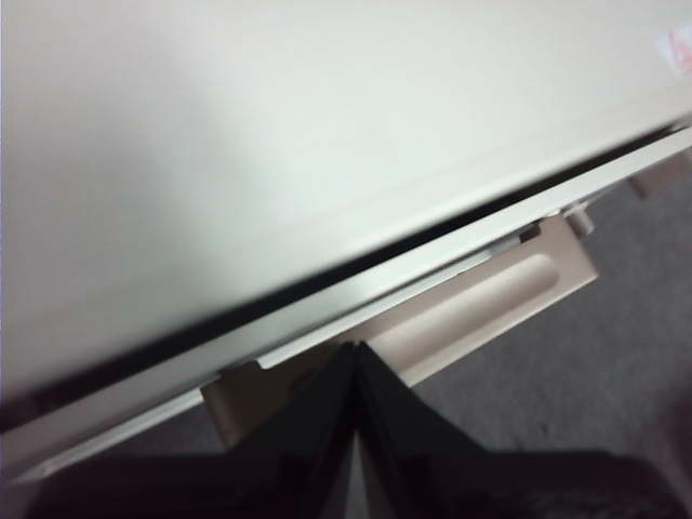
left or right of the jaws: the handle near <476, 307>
Right, no doubt.
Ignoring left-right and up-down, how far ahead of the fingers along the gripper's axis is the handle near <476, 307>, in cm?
It's 2.5 cm.
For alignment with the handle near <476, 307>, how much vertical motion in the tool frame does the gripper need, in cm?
Jog 0.7 cm up.
